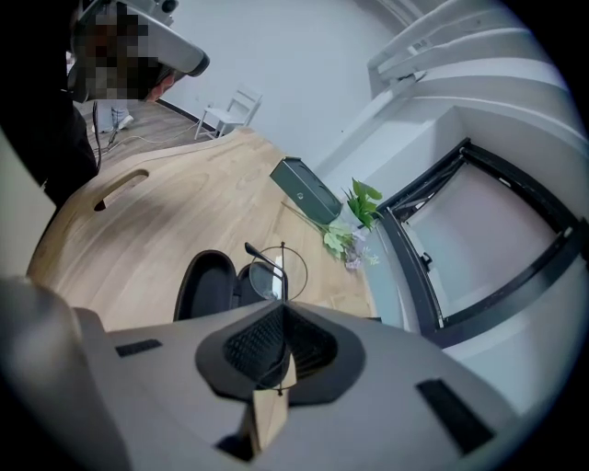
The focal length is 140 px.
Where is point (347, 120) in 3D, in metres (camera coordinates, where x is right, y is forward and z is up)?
(0.668, 1.274, 1.305)

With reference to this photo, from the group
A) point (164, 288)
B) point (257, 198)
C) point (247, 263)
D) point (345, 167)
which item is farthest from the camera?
point (345, 167)

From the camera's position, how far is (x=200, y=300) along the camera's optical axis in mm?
143

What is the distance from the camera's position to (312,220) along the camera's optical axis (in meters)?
0.410

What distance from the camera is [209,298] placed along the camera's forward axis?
0.149 m

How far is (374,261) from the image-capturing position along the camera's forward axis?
368 millimetres

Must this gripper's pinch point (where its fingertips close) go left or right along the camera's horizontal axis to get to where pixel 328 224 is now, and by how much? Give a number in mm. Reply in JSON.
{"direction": "right", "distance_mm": 126}

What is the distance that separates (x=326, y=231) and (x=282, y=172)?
0.741ft

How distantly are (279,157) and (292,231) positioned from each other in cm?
42.1

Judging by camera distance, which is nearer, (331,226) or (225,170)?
(225,170)

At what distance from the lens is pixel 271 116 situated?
141.3 cm

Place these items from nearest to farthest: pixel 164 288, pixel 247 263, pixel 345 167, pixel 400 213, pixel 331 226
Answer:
pixel 164 288 < pixel 247 263 < pixel 331 226 < pixel 400 213 < pixel 345 167

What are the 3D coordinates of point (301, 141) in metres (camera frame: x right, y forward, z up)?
(0.147, 1.536, 1.153)

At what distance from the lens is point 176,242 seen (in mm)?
169

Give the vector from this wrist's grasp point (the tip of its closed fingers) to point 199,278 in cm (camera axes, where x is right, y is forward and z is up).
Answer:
(-10.9, 5.0, -0.4)

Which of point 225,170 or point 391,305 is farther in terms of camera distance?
point 391,305

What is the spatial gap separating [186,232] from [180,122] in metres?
2.367

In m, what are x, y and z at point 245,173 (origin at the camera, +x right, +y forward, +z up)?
(-0.125, 0.364, 0.171)

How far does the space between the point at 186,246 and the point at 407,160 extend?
1.188 metres

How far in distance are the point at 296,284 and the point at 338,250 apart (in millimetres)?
171

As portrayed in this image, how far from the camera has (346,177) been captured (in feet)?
3.716

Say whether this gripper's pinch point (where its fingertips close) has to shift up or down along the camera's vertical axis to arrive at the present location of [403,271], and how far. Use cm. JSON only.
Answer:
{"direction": "down", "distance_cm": 16.1}

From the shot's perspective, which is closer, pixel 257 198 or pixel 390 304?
pixel 257 198

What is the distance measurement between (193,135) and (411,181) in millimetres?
2359

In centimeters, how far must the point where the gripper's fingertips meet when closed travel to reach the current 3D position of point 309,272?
21.4

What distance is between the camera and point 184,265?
6.40 inches

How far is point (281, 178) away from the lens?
0.421 meters
